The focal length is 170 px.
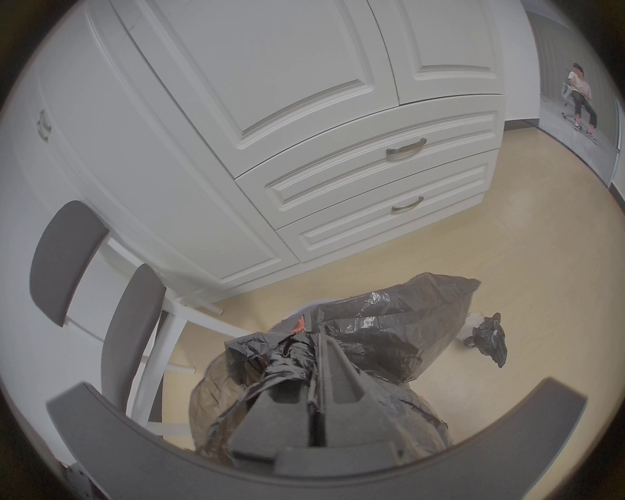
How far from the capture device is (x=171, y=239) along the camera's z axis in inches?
17.12

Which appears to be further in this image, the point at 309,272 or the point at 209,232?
the point at 309,272

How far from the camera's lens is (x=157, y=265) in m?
0.509

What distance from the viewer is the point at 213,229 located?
1.458 ft

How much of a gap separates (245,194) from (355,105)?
0.314 metres

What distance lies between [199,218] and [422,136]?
1.995 ft

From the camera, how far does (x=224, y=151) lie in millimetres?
295

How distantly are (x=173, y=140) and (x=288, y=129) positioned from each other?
0.808 feet

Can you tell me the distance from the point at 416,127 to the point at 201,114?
45.5 cm

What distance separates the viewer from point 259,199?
39.7 centimetres

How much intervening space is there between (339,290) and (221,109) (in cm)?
59.7

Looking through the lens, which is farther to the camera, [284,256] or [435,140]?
[284,256]

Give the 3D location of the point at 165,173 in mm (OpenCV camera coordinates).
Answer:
(-343, -180, 291)

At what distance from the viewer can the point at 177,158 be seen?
27.6 cm

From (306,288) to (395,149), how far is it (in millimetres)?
539

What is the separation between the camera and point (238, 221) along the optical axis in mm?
439

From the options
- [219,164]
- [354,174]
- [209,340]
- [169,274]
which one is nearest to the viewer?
[219,164]

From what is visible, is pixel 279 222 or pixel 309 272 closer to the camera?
pixel 279 222

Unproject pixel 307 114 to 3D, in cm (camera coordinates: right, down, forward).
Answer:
(-0.8, -26.3, 26.8)

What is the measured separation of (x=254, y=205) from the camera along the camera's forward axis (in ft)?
1.352

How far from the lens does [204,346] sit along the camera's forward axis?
65.6cm

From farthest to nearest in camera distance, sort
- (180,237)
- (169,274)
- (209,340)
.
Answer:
(209,340) > (169,274) > (180,237)

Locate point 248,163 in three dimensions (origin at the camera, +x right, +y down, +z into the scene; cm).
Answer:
(-13.7, -18.9, 32.6)
